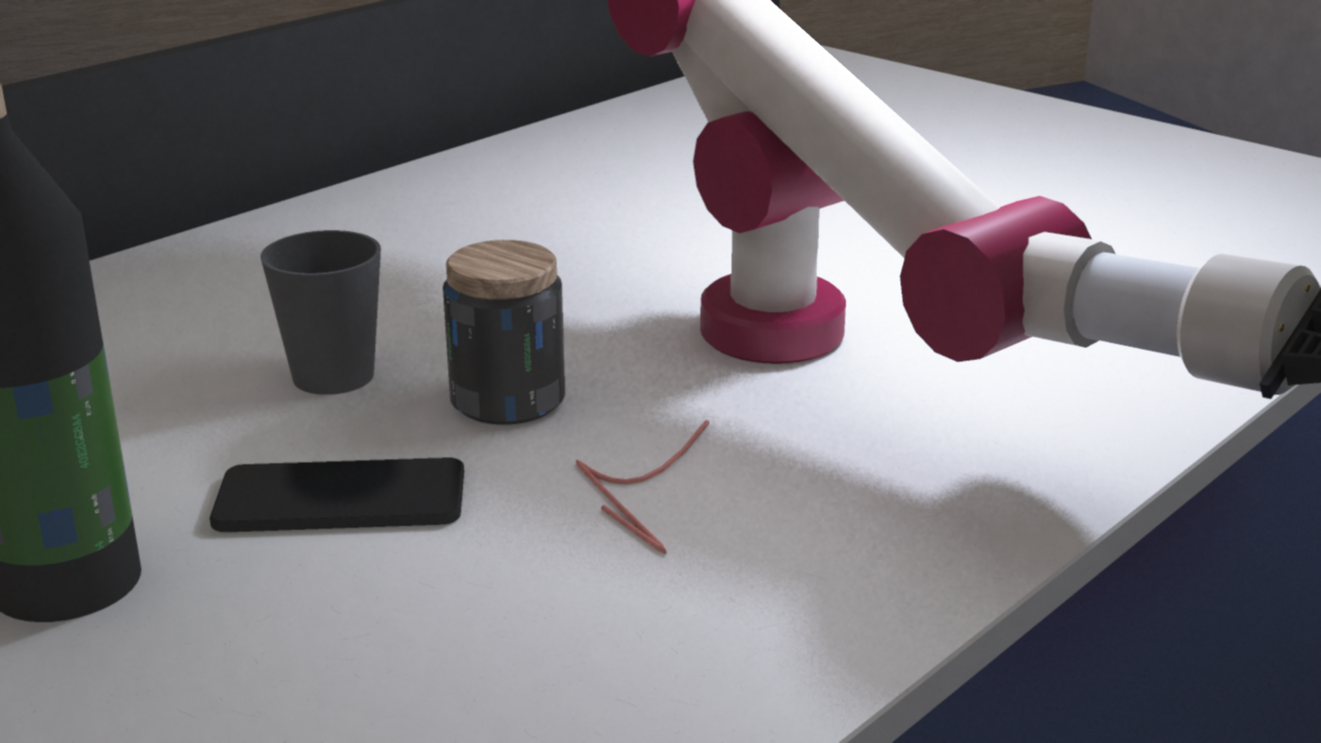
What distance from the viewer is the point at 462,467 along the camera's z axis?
1105 mm

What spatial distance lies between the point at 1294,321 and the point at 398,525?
560 mm

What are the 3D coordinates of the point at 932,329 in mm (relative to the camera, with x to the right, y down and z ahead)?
(179, -28, 1065)

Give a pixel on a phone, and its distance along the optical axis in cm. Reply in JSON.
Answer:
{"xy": [339, 495], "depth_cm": 107.0}

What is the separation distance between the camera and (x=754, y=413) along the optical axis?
1.191 m

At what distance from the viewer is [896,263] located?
4.745 feet

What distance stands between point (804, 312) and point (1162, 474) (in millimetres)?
302

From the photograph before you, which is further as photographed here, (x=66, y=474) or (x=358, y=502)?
(x=358, y=502)

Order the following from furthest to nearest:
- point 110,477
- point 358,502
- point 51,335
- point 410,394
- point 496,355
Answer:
point 410,394 > point 496,355 > point 358,502 > point 110,477 > point 51,335

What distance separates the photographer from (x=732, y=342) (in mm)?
1264

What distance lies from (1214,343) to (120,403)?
0.771 metres

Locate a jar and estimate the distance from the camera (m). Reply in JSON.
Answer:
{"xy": [504, 331], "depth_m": 1.135}

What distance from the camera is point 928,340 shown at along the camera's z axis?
3.516 feet

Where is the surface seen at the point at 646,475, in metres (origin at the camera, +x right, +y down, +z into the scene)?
(-0.009, 0.071, 1.102)

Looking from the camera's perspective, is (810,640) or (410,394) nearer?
(810,640)

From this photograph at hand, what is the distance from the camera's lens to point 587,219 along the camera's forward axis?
154.5 centimetres

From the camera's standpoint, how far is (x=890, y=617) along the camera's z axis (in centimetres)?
96.0

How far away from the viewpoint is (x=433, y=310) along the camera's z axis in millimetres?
1355

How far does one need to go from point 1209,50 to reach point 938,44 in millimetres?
762
